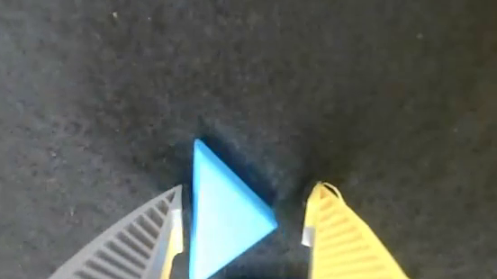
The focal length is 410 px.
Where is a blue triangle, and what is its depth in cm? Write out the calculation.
Position in the image: (232, 219)
Edges: (194, 213), (274, 216)
Apparent size = √((274 - 194)² + (216 - 213)²) = 80 px
True size ≈ 2.2 cm
Depth = focal length · true size / apparent size = 410 · 2.2 / 80 = 11.3 cm
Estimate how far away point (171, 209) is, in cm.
10.8
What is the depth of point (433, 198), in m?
0.11
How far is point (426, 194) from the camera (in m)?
0.11
